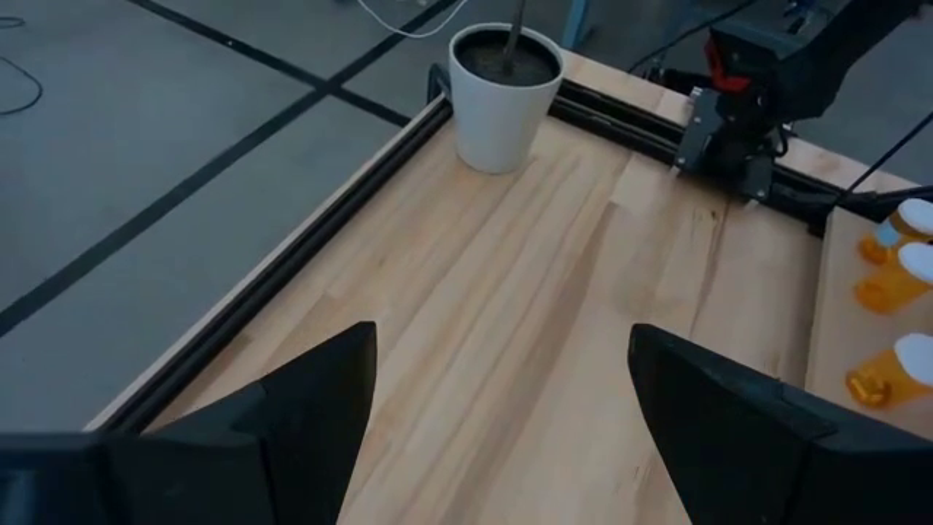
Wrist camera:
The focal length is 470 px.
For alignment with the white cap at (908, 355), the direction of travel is right.
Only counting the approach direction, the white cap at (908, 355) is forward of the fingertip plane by 23.7 cm.
